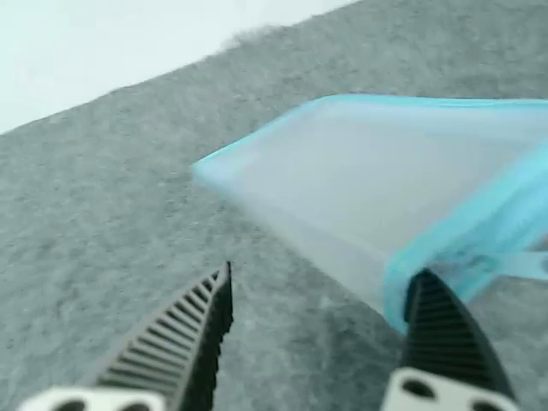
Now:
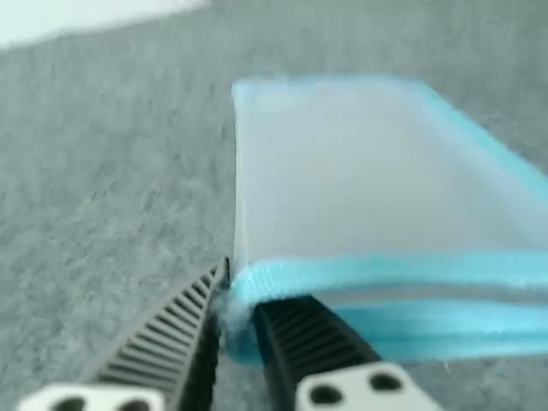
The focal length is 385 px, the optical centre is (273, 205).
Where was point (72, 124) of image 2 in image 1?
[136, 171]
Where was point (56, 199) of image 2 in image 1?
[130, 239]
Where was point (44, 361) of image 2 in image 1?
hidden
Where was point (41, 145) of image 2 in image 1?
[112, 192]
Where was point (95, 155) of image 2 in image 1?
[158, 197]
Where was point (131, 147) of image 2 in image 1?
[188, 188]
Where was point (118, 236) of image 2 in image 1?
[185, 270]
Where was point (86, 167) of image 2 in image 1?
[152, 209]
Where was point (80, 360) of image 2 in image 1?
hidden
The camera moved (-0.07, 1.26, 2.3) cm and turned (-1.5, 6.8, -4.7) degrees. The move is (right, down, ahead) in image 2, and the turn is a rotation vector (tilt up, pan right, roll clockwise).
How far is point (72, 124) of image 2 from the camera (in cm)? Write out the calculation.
In image 1: (136, 171)
Lens distortion: small
Without the rotation = (136, 171) rotated by (1.5, -6.8, 4.7) degrees = (85, 145)
Parallax in y = 145 - 124 = 21 px
Pixels from centre = 145 - 205 = -60 px
Depth = (focal length * move down - pixels from centre * move ahead) / parallax = (385 * 1.26 - (-60) * 2.3) / 21 = (485.1 - (-138)) / 21 = 623.1 / 21 = 29.7 cm
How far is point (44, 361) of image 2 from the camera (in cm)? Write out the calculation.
In image 1: hidden, so can't triangulate
Estimated depth: about 19.6 cm
